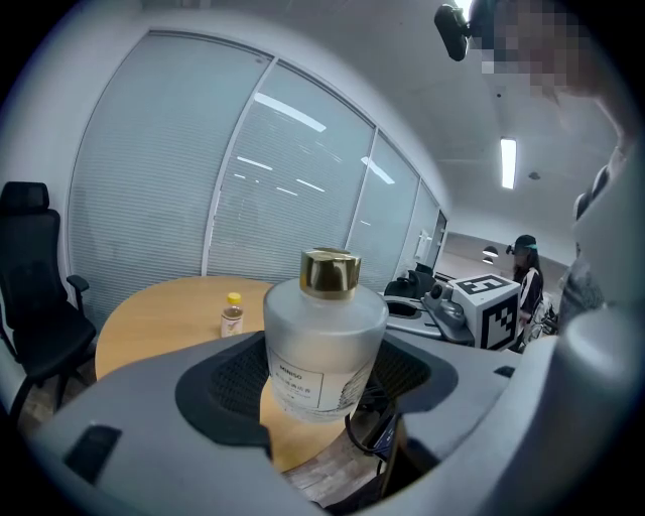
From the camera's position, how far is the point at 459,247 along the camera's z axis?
3.40 meters

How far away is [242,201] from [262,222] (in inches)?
7.36

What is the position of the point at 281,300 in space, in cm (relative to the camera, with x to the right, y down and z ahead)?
(-1.8, 1.8, 6.3)

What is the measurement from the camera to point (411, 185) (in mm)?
1766

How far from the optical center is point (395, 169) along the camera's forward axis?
4.959ft

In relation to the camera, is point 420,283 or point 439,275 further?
point 439,275

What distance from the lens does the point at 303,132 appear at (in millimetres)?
906

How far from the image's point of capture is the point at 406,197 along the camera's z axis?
69.18 inches

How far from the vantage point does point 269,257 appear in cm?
105.0

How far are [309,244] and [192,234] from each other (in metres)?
0.81

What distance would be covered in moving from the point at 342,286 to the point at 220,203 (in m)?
1.01

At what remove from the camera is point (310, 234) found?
117.6 centimetres

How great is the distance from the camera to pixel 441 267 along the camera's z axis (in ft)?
12.84

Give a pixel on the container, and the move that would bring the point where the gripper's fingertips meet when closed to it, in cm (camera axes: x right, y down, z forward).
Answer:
[326,343], offset (-0.7, -2.2, -5.7)

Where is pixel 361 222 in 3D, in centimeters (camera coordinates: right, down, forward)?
(37.4, -35.5, 142.6)

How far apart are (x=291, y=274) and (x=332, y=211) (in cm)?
61.2

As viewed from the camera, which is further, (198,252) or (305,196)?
(305,196)

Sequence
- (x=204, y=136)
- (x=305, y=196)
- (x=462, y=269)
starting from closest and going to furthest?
(x=204, y=136) < (x=305, y=196) < (x=462, y=269)
